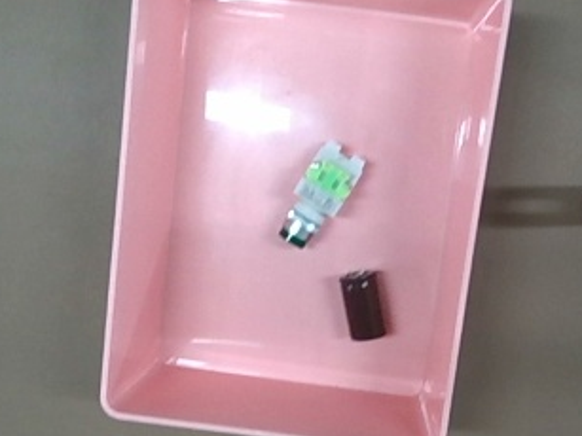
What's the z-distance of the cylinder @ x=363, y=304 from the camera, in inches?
22.4 inches

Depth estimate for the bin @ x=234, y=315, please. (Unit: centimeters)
59.9 centimeters

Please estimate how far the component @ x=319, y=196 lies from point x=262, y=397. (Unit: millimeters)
159 millimeters

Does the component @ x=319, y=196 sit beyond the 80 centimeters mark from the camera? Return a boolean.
false

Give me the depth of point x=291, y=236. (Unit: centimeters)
56.0 centimeters

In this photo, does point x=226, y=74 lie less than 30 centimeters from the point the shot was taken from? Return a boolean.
false

